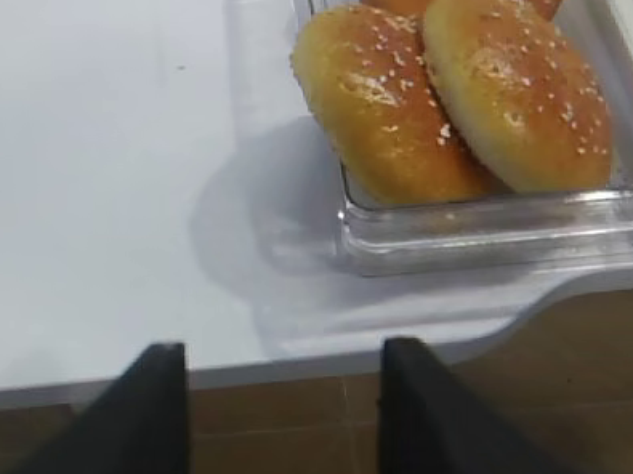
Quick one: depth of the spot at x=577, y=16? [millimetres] 382 millimetres.
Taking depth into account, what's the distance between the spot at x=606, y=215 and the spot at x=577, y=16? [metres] 0.145 metres.
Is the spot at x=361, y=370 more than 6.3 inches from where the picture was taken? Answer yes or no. Yes.
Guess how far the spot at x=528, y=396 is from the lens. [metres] 1.187 metres.
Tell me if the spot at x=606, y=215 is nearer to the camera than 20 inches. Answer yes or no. Yes.
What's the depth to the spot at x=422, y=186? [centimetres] 26.5 centimetres.
